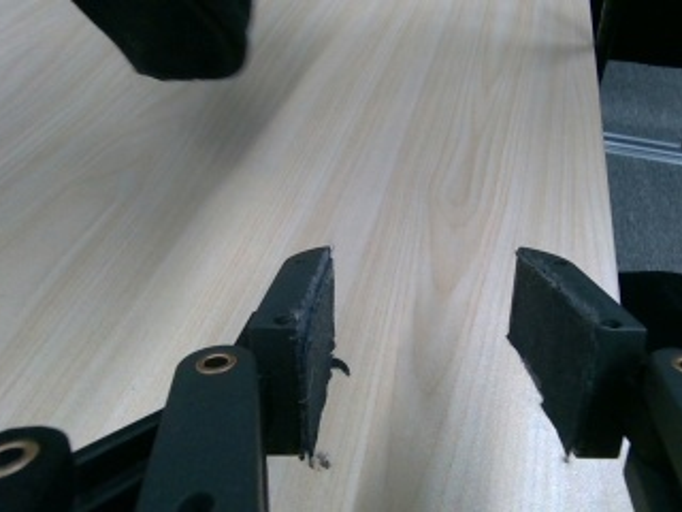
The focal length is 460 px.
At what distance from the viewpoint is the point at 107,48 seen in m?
0.331

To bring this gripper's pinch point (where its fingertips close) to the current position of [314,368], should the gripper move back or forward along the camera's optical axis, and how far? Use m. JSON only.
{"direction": "back", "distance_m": 0.027}

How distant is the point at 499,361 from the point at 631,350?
101 millimetres

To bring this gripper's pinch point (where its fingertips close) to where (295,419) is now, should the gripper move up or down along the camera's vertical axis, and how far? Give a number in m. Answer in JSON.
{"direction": "down", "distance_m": 0.020}

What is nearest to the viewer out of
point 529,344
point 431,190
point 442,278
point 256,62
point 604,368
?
point 604,368

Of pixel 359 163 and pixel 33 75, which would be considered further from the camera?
pixel 33 75

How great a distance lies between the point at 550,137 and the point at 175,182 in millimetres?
199

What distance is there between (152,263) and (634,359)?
187 mm

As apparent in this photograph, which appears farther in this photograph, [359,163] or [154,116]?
[154,116]

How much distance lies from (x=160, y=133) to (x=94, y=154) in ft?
0.114

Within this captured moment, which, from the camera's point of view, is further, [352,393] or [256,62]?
[256,62]

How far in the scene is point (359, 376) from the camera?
0.543 ft

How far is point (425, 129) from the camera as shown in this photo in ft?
0.838

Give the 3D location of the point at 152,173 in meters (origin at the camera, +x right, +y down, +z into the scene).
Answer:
(-0.095, -0.042, 0.244)

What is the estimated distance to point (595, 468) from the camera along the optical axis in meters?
0.139

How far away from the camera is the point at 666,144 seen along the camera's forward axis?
123.0 cm

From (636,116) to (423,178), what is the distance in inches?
56.40

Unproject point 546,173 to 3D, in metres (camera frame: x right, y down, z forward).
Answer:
(0.105, -0.042, 0.226)

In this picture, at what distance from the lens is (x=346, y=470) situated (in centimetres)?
14.6

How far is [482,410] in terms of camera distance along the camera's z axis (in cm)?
15.4

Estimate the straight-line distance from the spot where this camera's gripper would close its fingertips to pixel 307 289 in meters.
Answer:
0.036

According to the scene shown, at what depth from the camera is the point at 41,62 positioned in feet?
1.053

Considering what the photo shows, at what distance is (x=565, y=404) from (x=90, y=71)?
34.0 cm

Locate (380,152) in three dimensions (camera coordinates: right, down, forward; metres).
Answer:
(0.021, -0.055, 0.244)

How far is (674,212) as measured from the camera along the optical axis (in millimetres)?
1069

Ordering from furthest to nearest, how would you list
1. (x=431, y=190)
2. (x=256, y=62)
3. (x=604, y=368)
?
(x=256, y=62)
(x=431, y=190)
(x=604, y=368)

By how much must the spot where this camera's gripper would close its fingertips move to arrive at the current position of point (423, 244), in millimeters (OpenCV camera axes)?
(16, -13, 90)
